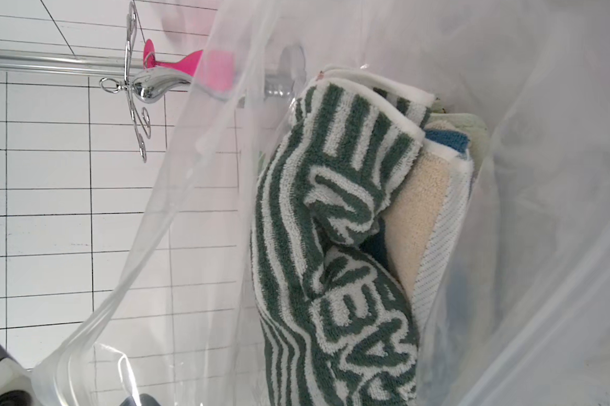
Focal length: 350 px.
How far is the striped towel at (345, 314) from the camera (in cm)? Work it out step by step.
Actual size ≈ 9.3 cm
Opposite edges: (259, 312), (410, 316)
Size in pixels = √((410 − 259)² + (316 − 312)²) = 151 px
Distance from the camera = focal length × actual size / size in pixels = 350 × 9.3 / 151 = 21.6 cm
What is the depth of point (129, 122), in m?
0.831
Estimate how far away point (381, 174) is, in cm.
20.3
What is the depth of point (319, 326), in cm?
21.4
